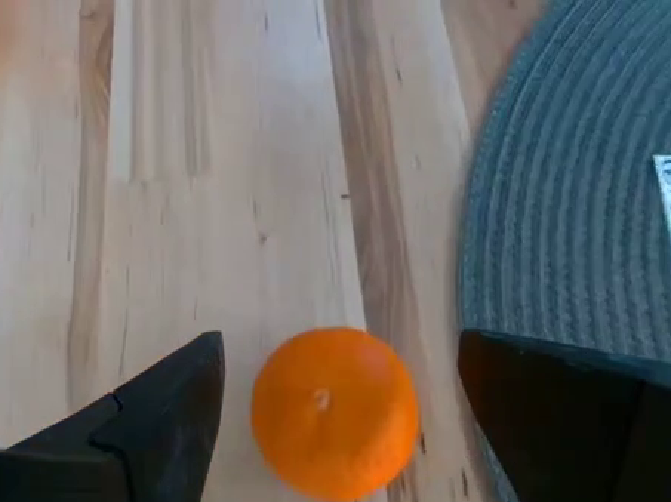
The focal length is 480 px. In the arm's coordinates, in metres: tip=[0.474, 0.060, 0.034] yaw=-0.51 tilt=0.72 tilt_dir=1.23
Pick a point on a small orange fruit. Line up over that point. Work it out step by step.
Small orange fruit: pixel (334, 412)
Going straight down, the gripper lands at: (349, 356)
Error right in the picture ≈ -0.004 m
Error up in the picture ≈ -0.014 m
Picture right, in the arm's axes = (cos(yaw), sin(yaw)) = (cos(-0.51), sin(-0.51)) = (0.873, -0.488)
Picture up, in the arm's axes = (-sin(yaw), cos(yaw)) = (0.488, 0.873)
Move = error right * picture right + error up * picture up = -0.004 * (0.873, -0.488) + (-0.014) * (0.488, 0.873) = (-0.010, -0.010) m
Target = tip + move = (0.474, 0.060) + (-0.010, -0.010) = (0.464, 0.050) m
Distance to move = sqrt((-0.010)^2 + (-0.010)^2) = 0.014 m
Lined up to begin with (within 0.02 m)? 0.014 < 0.02, so yes
